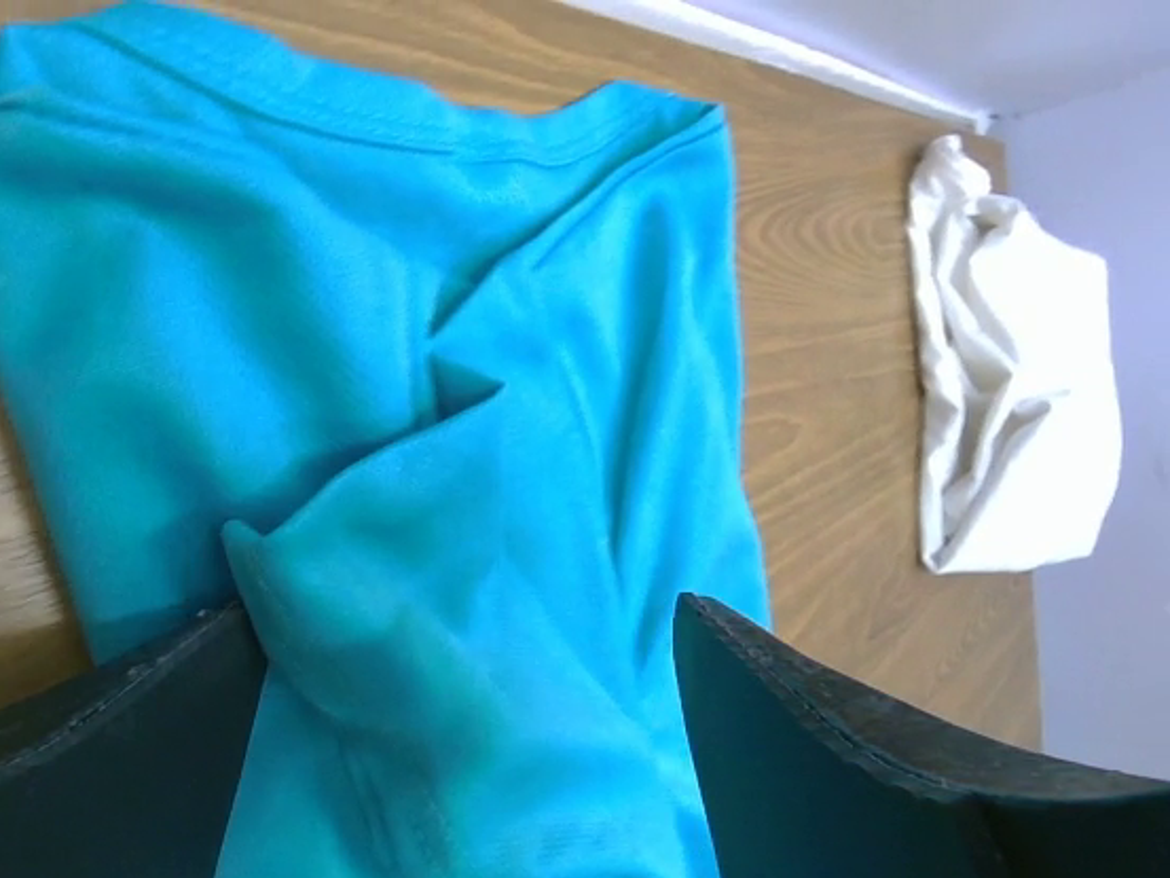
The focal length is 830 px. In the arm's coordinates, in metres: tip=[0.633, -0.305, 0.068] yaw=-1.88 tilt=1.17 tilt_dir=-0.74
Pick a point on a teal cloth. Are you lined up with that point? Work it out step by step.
Teal cloth: pixel (360, 354)
Going straight down, the gripper lands at: (426, 609)
Error right in the image ≈ -0.012 m
Error up in the image ≈ 0.048 m
Image right, in the arm's axes = (cos(yaw), sin(yaw)) = (cos(-1.88), sin(-1.88)) = (-0.304, -0.953)
Image up, in the arm's axes = (-sin(yaw), cos(yaw)) = (0.953, -0.304)
Move = error right × image right + error up × image up = -0.012 × (-0.304, -0.953) + 0.048 × (0.953, -0.304) = (0.049, -0.003) m
Target = tip + move = (0.633, -0.305) + (0.049, -0.003) = (0.682, -0.308) m
Length of the move = √(0.049² + (-0.003)²) = 0.049 m
Lined up (within 0.02 m)? 0.049 ≥ 0.02, so no
